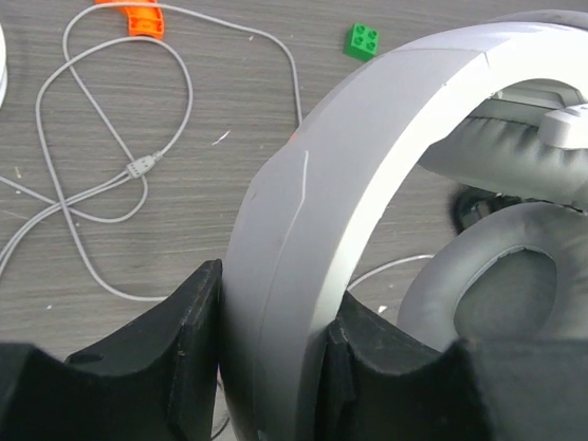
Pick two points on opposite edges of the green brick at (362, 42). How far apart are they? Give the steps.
Real span ~ 3.9 cm
Edges: (356, 58), (368, 27)
Span in pixels = sqrt((368 - 356)**2 + (58 - 27)**2) = 33 px
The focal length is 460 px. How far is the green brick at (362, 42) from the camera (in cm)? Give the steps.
Distance from the camera = focal length * real span / span in pixels = 460 * 3.9 / 33 = 54.4 cm
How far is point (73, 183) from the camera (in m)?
0.405
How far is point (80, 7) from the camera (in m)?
0.442
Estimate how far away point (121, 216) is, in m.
0.413
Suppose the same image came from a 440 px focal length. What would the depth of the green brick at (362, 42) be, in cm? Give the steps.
Distance from the camera = focal length * real span / span in pixels = 440 * 3.9 / 33 = 52.0 cm
